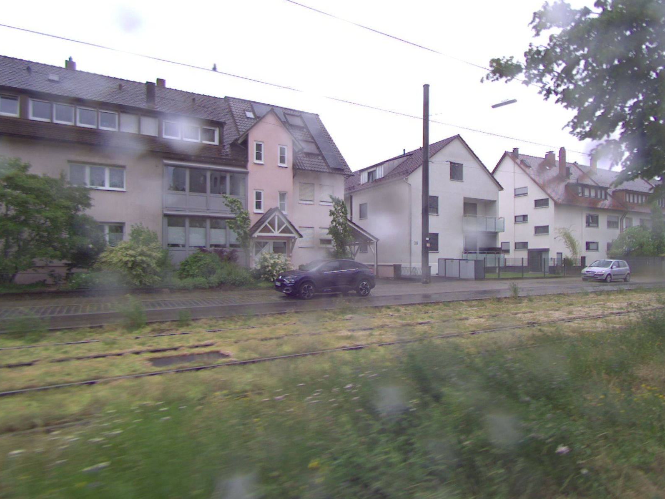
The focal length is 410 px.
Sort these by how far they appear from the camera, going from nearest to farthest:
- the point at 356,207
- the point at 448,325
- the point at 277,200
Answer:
the point at 448,325 < the point at 277,200 < the point at 356,207

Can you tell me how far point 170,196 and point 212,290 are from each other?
5949mm

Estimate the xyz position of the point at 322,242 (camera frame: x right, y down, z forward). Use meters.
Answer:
(-0.68, -0.45, 26.94)

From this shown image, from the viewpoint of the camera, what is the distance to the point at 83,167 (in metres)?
20.8

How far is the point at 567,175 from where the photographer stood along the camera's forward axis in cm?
4456

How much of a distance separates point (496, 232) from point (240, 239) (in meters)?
24.1

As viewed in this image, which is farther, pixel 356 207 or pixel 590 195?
pixel 590 195

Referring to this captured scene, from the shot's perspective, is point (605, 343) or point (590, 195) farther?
point (590, 195)

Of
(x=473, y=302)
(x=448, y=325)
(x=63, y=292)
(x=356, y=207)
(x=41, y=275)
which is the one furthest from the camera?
(x=356, y=207)

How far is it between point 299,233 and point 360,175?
1537cm

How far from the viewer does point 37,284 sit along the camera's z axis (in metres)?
17.0

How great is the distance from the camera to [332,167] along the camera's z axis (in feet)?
87.2

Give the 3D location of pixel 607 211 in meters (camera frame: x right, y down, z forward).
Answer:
(29.24, -3.89, 42.76)

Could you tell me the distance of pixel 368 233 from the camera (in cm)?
2866

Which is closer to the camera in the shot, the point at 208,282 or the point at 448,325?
the point at 448,325

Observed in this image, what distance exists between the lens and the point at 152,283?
57.4ft

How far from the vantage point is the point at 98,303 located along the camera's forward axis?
1371 cm

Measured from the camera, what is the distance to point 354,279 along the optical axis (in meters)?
17.3

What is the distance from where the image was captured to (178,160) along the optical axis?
21866 millimetres

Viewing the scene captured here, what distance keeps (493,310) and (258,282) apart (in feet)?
39.8

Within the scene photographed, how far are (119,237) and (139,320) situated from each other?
11.3 m

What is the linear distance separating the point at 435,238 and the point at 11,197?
85.2 feet

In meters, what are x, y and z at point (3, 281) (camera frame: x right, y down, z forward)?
(-12.35, 1.15, 15.83)
